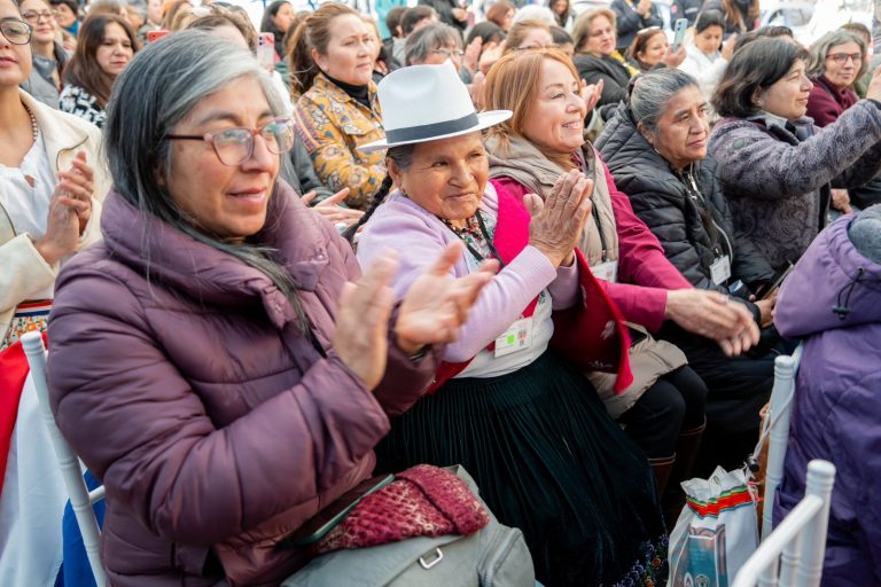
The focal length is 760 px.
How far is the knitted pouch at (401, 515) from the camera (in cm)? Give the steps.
Opposite edges: (318, 542), (490, 520)
True size ~ 35.5 cm
Size in the image = sqrt((490 - 318)**2 + (542 - 520)**2) = 173 px
Depth = focal length * true size / size in the image = 760 * 35.5 / 173 = 156.0 cm
